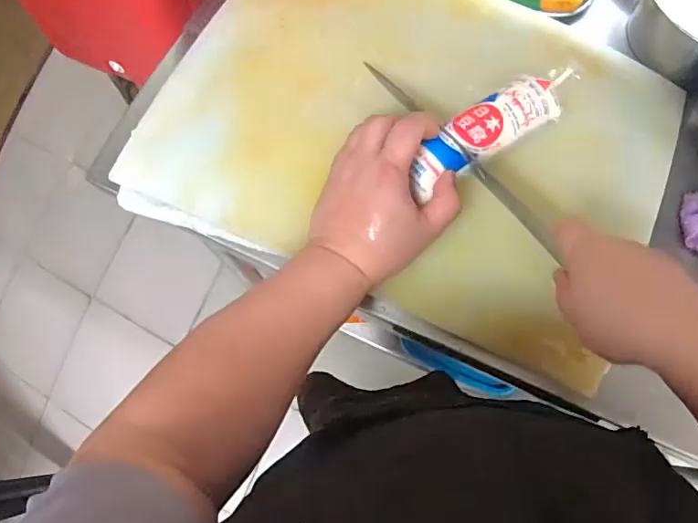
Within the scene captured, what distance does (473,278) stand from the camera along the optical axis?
453 millimetres

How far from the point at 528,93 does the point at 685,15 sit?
8.08 inches

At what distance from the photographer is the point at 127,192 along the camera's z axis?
0.516 metres

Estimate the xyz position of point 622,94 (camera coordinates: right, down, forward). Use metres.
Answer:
(0.259, -0.168, 0.482)

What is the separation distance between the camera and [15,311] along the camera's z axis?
4.426 ft

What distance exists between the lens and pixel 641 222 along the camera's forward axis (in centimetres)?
46.0

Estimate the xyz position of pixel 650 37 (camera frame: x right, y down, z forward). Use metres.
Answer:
(0.308, -0.247, 0.500)

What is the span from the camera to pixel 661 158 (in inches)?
18.64

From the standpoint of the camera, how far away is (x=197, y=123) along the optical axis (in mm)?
510

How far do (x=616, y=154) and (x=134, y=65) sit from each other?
32.70 inches

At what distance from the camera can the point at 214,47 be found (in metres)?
0.537

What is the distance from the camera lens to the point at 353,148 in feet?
1.423

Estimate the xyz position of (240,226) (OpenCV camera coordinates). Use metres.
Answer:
(-0.098, -0.032, 0.500)

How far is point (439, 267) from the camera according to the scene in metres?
0.458
